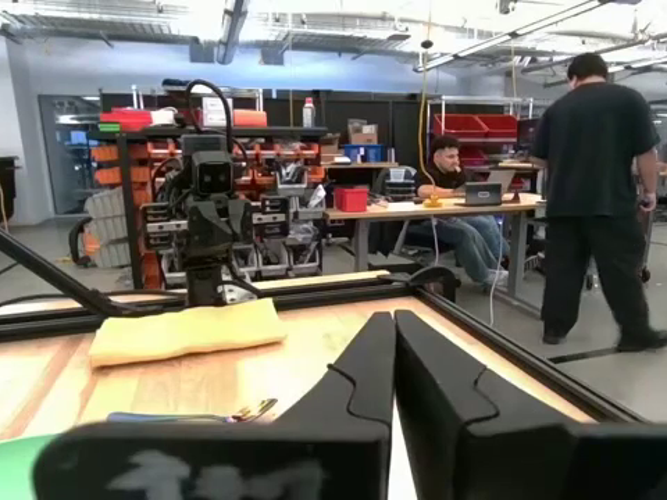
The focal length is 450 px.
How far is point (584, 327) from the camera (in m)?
2.867
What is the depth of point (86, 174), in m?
5.226
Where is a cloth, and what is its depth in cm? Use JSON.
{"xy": [167, 335], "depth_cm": 60.7}
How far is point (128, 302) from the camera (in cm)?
71.9
